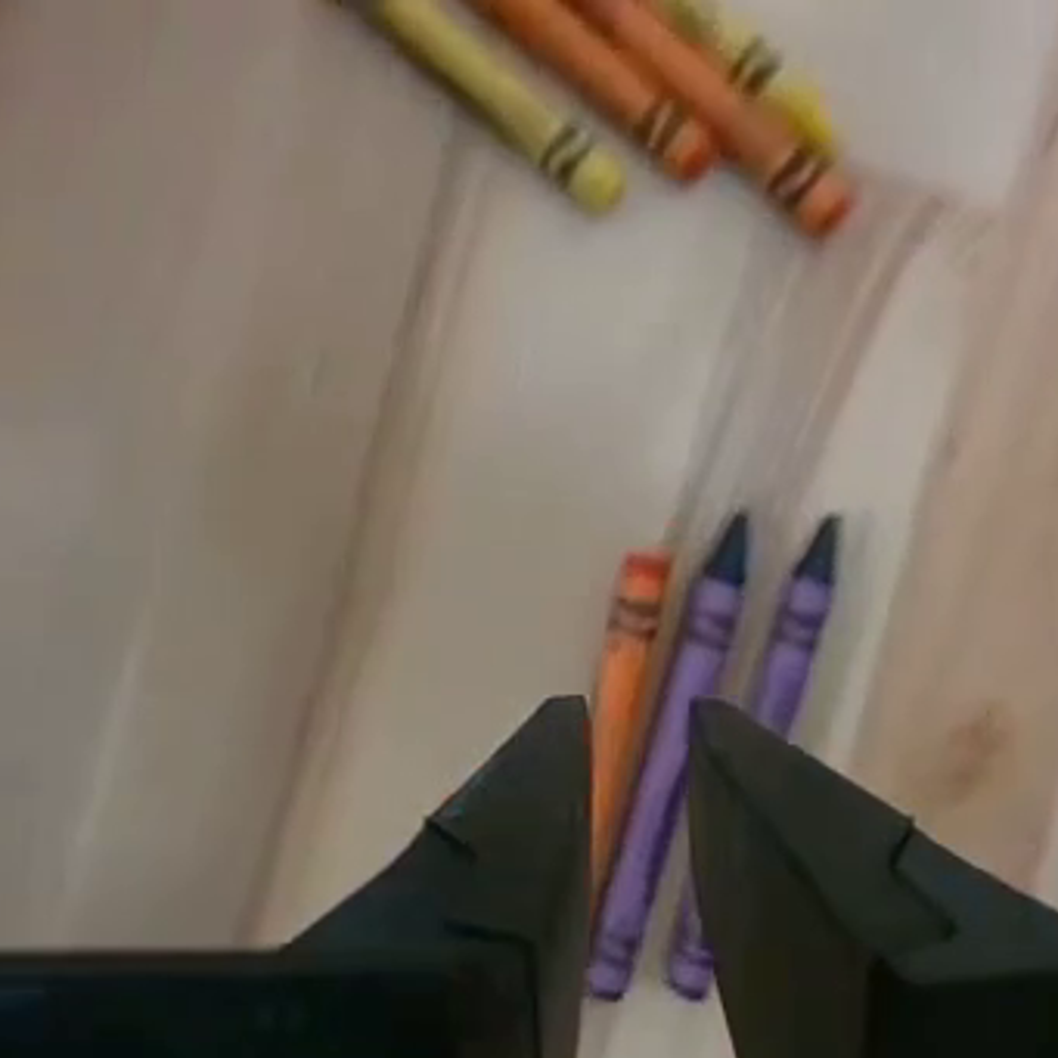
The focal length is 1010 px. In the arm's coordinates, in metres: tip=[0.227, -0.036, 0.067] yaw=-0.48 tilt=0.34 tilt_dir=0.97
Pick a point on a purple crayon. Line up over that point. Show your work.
Purple crayon: pixel (721, 578)
Going straight down, the gripper lands at: (588, 666)
Gap right in the image ~ 0.023 m
Gap up in the image ~ 0.016 m
Image right, in the arm's axes = (cos(yaw), sin(yaw)) = (cos(-0.48), sin(-0.48)) = (0.887, -0.462)
Image up, in the arm's axes = (-sin(yaw), cos(yaw)) = (0.462, 0.887)
Move = gap right * image right + gap up * image up = 0.023 * (0.887, -0.462) + 0.016 * (0.462, 0.887) = (0.028, 0.004) m
Goal = tip + move = (0.227, -0.036) + (0.028, 0.004) = (0.255, -0.032) m
Length of the move = sqrt(0.028**2 + 0.004**2) = 0.028 m
Lined up to begin with (within 0.02 m)? 0.028 >= 0.02, so no
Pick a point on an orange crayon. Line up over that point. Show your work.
Orange crayon: pixel (612, 72)
Going straight down, the gripper lands at: (588, 666)
Gap right in the image ~ 0.004 m
Gap up in the image ~ 0.103 m
Image right, in the arm's axes = (cos(yaw), sin(yaw)) = (cos(-0.48), sin(-0.48)) = (0.887, -0.462)
Image up, in the arm's axes = (-sin(yaw), cos(yaw)) = (0.462, 0.887)
Move = gap right * image right + gap up * image up = 0.004 * (0.887, -0.462) + 0.103 * (0.462, 0.887) = (0.051, 0.090) m
Goal = tip + move = (0.227, -0.036) + (0.051, 0.090) = (0.278, 0.054) m
Length of the move = sqrt(0.051**2 + 0.090**2) = 0.103 m
Lined up to begin with (within 0.02 m)? 0.103 >= 0.02, so no
